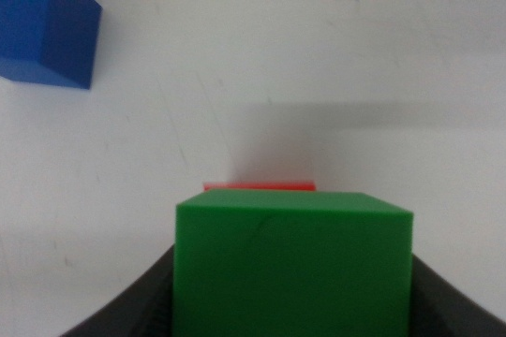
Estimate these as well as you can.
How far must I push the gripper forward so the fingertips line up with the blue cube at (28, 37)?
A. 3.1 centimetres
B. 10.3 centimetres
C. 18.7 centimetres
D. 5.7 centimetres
B. 10.3 centimetres
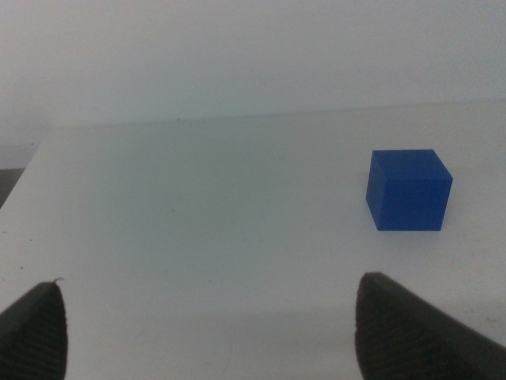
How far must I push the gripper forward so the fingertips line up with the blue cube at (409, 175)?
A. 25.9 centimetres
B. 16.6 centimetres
A. 25.9 centimetres
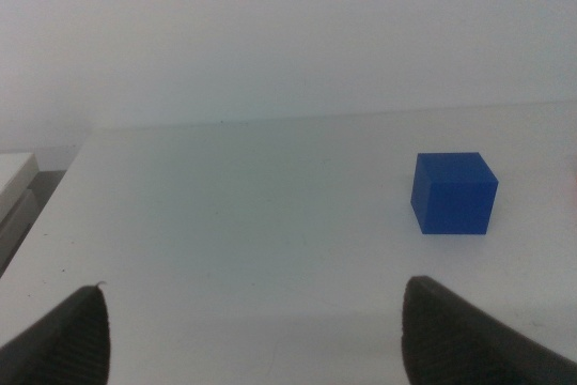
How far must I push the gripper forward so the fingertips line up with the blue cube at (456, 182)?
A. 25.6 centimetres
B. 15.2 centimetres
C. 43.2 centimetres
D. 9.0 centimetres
A. 25.6 centimetres
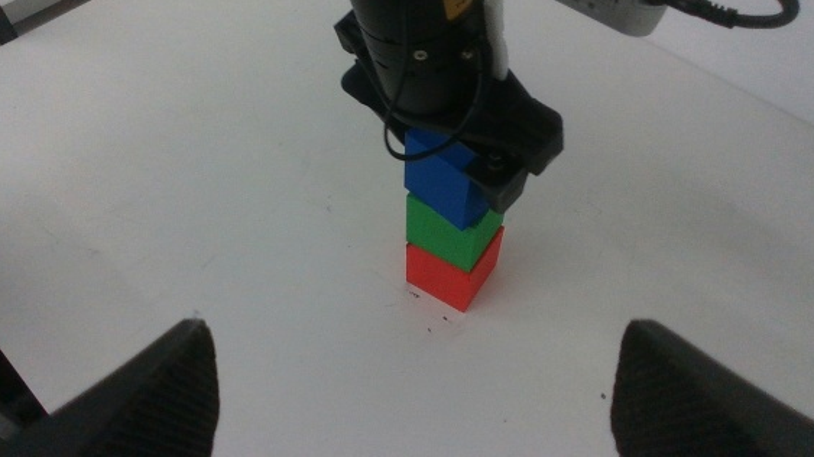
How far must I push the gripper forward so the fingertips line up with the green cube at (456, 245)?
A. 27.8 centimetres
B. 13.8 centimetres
A. 27.8 centimetres
